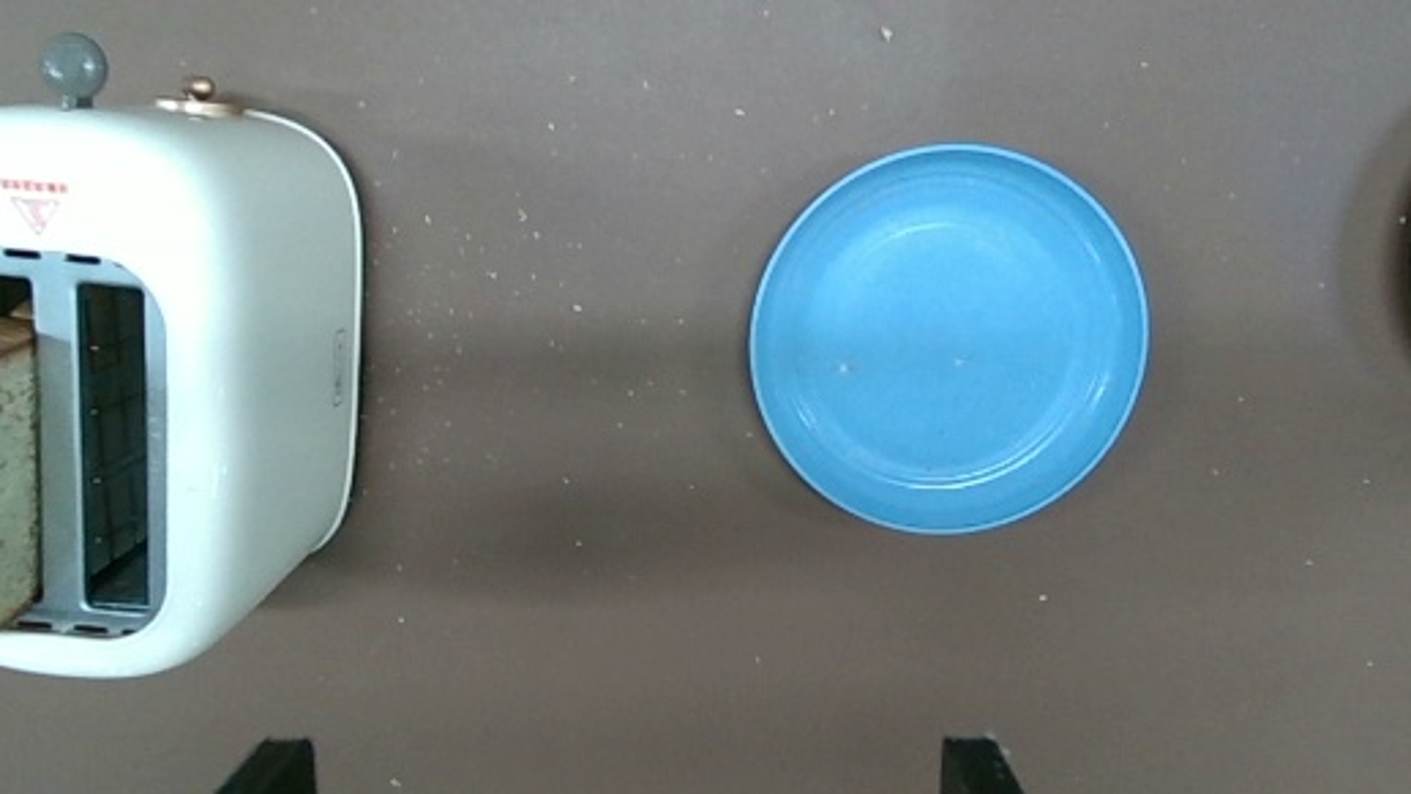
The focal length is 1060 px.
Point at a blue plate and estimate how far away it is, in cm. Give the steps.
Pixel: (948, 320)
Endpoints: (751, 339), (1147, 339)
Size in the image = 1147 − 751 = 396 px
Actual size ≈ 19.9 cm
Depth = focal length × actual size ÷ size in the image = 1060 × 19.9 ÷ 396 = 53.3 cm
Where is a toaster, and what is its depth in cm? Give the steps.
Pixel: (178, 238)
Endpoints: (116, 676), (126, 111)
Size in the image = √((126 − 116)² + (676 − 111)²) = 565 px
Actual size ≈ 21.8 cm
Depth = focal length × actual size ÷ size in the image = 1060 × 21.8 ÷ 565 = 40.9 cm
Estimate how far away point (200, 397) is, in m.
0.39
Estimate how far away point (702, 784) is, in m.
0.60
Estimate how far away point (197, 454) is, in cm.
39.6
